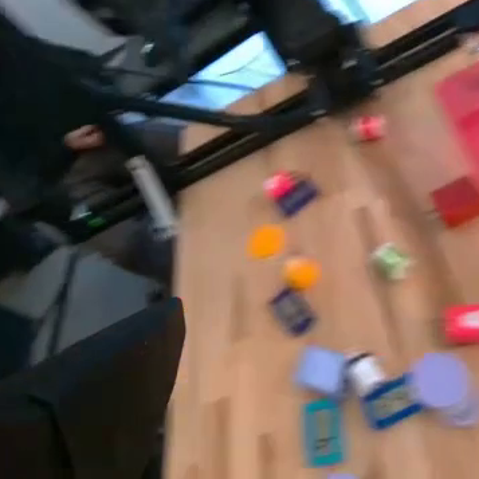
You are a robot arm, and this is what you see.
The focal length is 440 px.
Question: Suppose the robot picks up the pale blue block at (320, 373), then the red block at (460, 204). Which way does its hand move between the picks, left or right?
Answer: right

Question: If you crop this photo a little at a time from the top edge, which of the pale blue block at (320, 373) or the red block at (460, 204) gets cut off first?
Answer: the red block

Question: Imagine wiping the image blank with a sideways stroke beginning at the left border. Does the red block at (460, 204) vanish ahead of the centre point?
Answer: no

